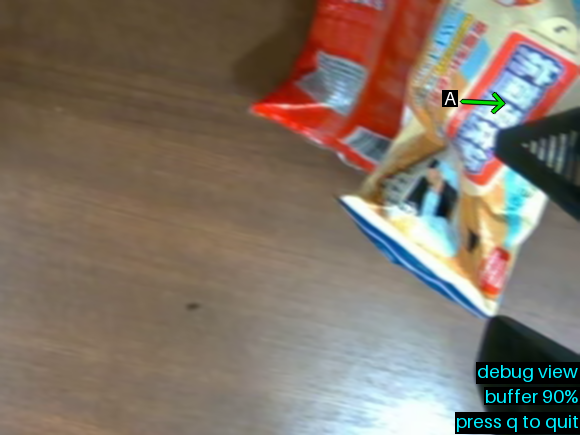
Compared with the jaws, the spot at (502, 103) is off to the right.
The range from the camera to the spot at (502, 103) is 315 mm.
